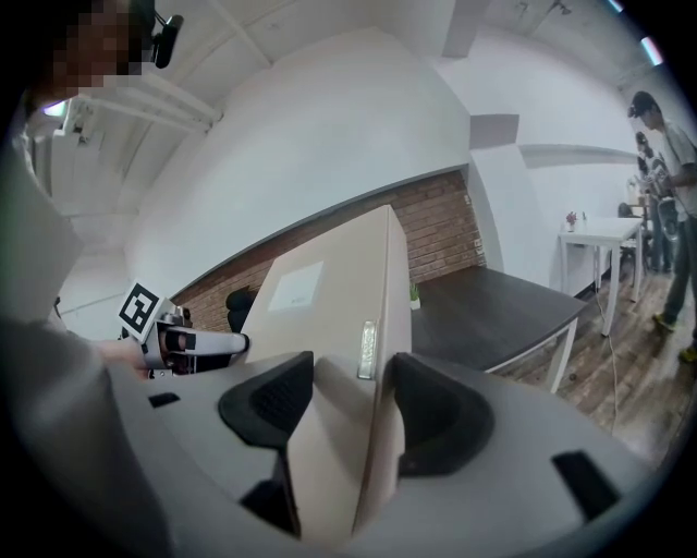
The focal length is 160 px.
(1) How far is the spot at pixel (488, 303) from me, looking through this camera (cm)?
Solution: 54.4
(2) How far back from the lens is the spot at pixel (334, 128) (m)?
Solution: 0.830
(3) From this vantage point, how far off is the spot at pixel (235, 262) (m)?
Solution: 1.298
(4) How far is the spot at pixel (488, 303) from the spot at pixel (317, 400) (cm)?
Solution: 72.1
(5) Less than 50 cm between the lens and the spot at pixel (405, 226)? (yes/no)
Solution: No.
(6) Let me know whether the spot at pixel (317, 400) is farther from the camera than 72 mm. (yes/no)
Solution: Yes.
